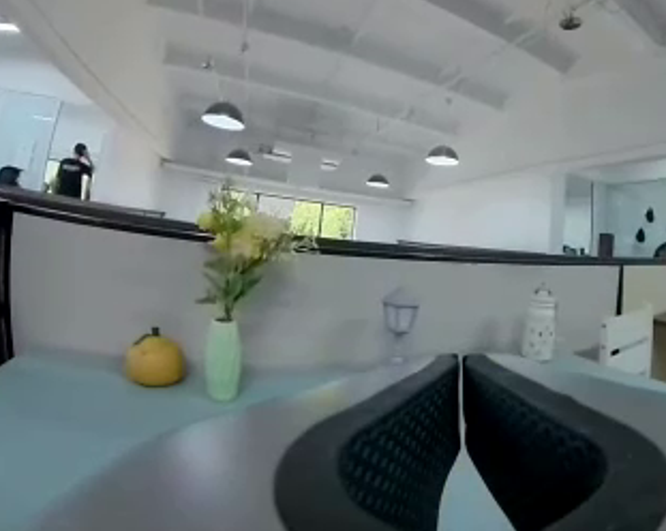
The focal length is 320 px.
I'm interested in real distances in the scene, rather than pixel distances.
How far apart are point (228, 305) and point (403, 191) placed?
562.2 centimetres

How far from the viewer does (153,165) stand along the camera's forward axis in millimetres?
5415

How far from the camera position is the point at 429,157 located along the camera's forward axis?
4.492 metres

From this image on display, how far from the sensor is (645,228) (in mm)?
3342

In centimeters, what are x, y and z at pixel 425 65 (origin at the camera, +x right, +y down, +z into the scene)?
(119.6, -294.8, 406.4)

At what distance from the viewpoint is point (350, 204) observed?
17.529ft

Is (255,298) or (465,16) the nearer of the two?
(255,298)

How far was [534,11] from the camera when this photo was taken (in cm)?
240.0

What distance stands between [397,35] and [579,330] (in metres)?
4.192

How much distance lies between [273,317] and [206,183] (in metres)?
5.601

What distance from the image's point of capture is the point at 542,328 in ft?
2.243

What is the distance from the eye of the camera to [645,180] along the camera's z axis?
10.731 ft

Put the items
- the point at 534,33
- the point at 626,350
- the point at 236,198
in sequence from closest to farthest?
the point at 236,198 < the point at 626,350 < the point at 534,33

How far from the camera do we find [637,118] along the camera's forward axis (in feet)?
7.714

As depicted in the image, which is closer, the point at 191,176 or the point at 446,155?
the point at 446,155

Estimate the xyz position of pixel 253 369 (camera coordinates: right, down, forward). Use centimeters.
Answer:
(-15.7, 20.0, 66.4)

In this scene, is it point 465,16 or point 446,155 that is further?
point 446,155

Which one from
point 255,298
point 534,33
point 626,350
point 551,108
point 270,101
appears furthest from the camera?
point 270,101

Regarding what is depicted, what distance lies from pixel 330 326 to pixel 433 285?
25.3 centimetres

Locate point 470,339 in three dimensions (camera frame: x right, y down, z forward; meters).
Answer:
(0.338, 0.203, 0.790)

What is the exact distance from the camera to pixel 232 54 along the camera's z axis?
14.440 ft

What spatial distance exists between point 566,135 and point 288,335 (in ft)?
15.005

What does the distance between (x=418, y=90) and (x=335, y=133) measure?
1.784 m
